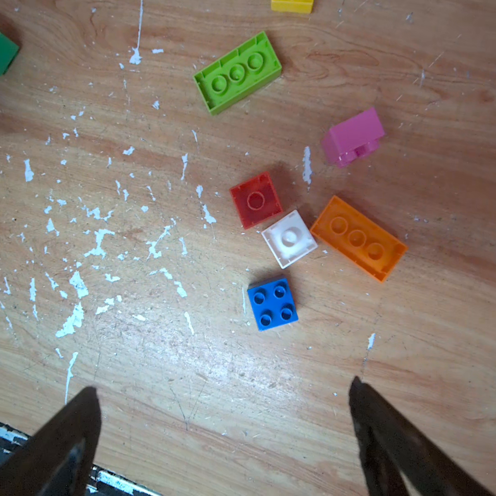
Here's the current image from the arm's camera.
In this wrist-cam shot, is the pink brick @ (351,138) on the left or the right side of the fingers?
Confirmed: right.

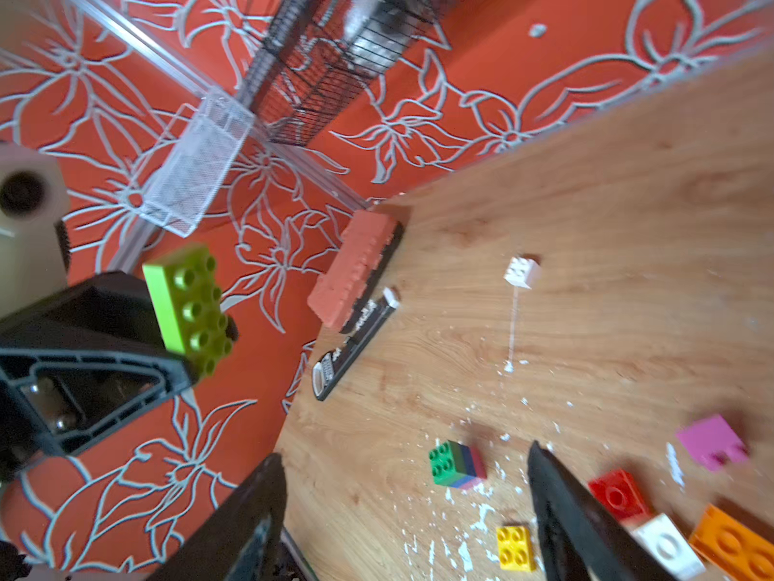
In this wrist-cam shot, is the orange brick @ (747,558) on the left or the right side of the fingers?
Confirmed: right.

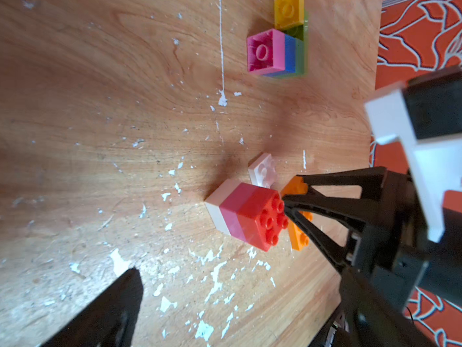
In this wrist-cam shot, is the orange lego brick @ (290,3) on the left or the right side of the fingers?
Confirmed: right.

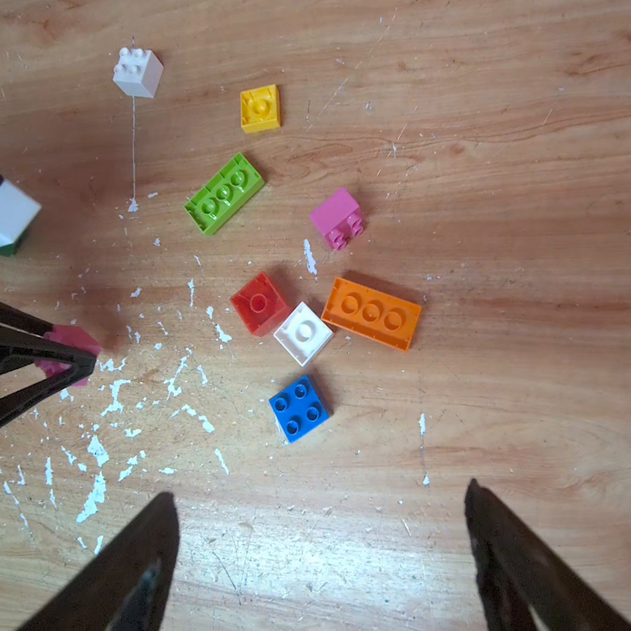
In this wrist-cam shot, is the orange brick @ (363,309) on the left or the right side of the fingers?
Confirmed: right.

